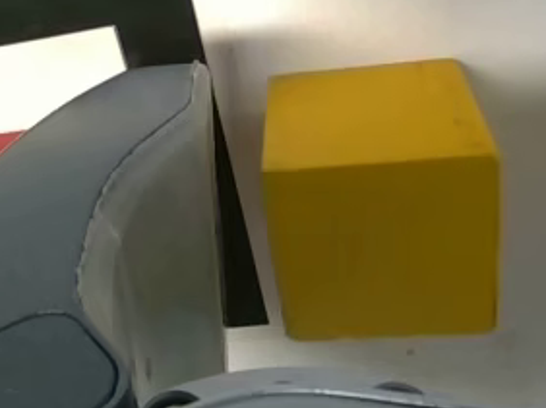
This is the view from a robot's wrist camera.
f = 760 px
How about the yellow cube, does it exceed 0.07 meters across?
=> No.
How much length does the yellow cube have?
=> About 0.055 meters.
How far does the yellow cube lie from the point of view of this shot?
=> About 0.126 meters.
